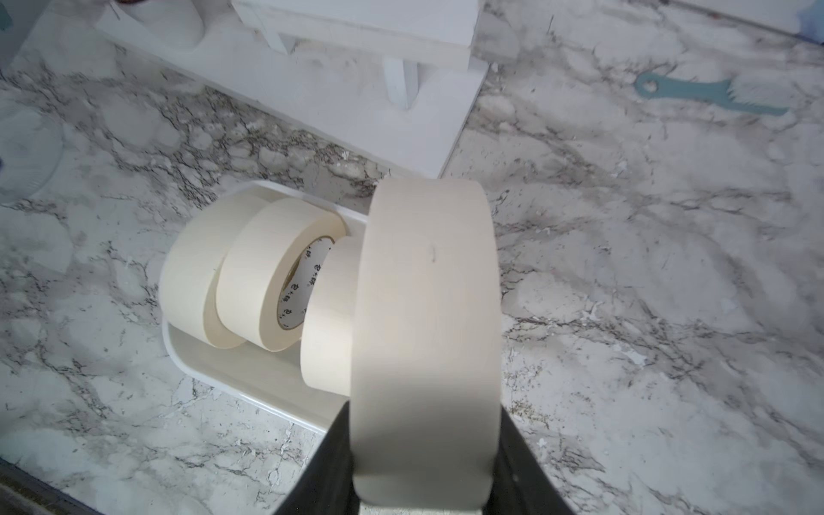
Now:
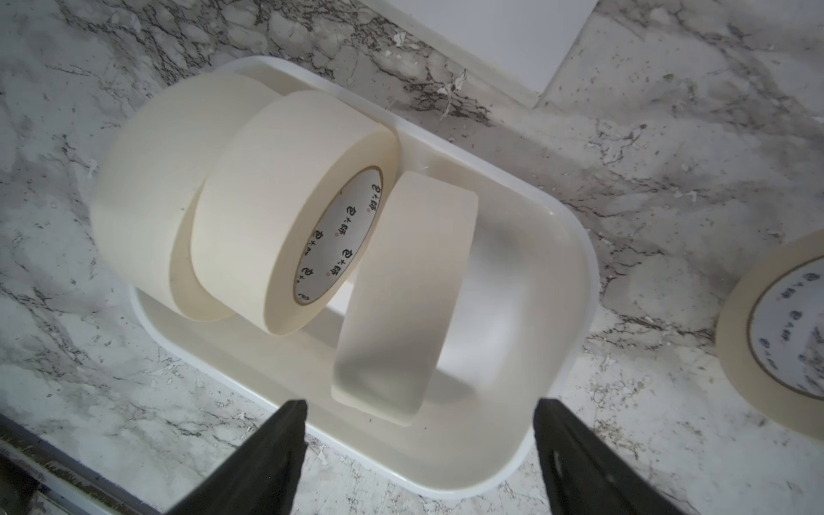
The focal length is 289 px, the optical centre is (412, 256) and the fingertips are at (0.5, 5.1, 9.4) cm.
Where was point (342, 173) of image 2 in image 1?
[304, 241]
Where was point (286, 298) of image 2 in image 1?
[273, 323]
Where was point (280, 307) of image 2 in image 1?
[270, 330]
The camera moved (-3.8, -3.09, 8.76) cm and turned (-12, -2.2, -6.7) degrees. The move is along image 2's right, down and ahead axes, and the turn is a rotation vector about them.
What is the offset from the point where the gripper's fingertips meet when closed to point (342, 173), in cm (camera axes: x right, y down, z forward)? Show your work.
Same point in image 1: (304, 241)
Lens distortion: small
Without the rotation = (304, 241) rotated by (12, 2.2, 6.7) degrees = (319, 167)
Shift in x = 319 - 342 = -23 px
Pixels from centre = 319 - 412 = -93 px
Depth = (focal length * move right - pixels from centre * move ahead) / shift = (289 * (-3.8) - (-93) * 8.76) / (-23) = (-1098.2 - (-814.68)) / (-23) = -283.52 / (-23) = 12.3 cm
Right of the camera ~ -3.0 cm
Down from the camera ~ -3.3 cm
Offset = (right, down, depth) - fingertips = (-3.0, -3.3, 12.3) - (0.5, 5.1, 9.4) = (-3.5, -8.4, 2.9) cm
Between the fingers? no
